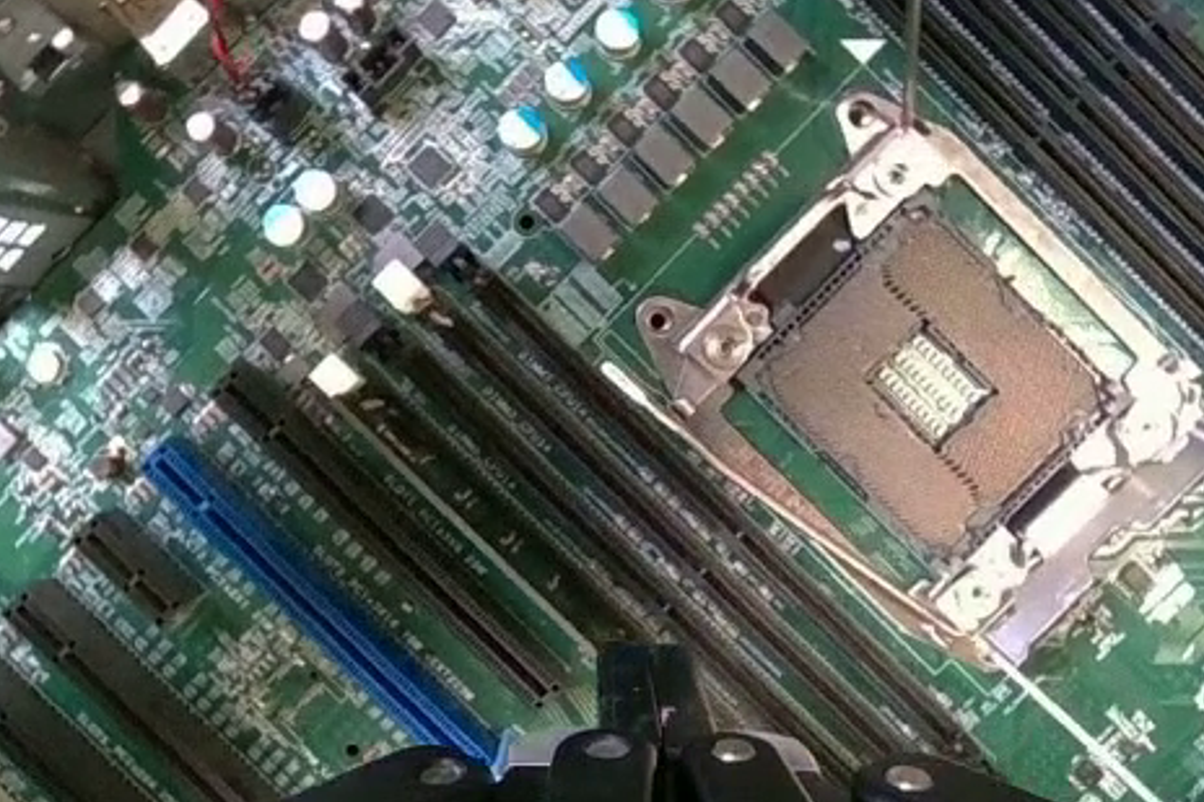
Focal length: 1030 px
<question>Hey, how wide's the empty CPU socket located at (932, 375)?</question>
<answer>0.059 meters.</answer>
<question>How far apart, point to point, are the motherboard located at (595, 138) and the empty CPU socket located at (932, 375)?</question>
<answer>0.081 meters.</answer>
